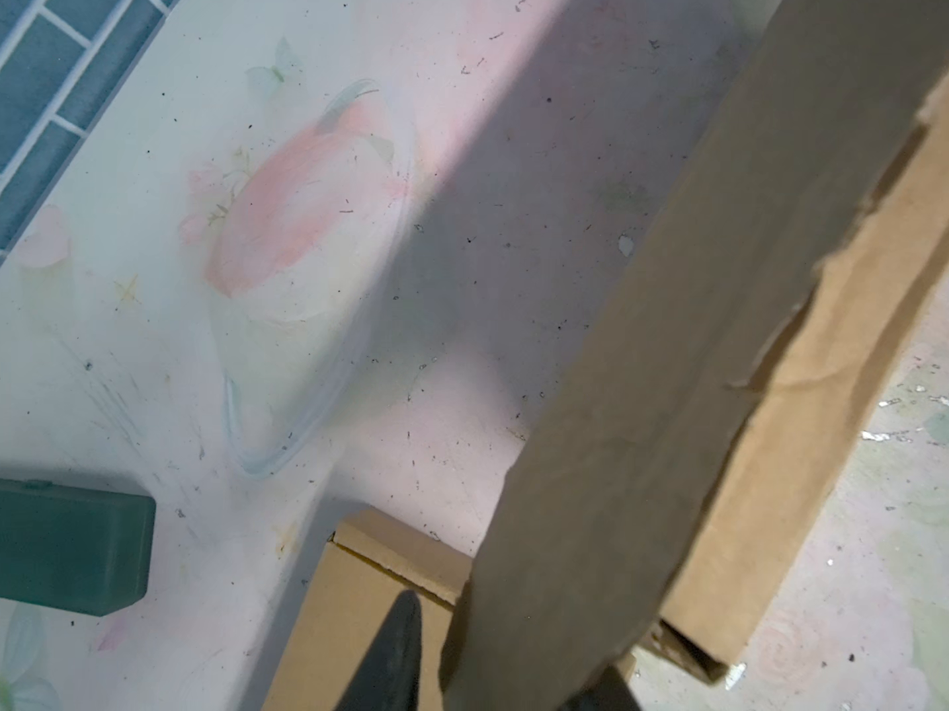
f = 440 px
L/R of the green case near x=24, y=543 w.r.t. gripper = left
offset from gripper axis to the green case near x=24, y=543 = left: 31.2 cm / down: 15.9 cm
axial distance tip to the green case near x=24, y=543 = 16.1 cm
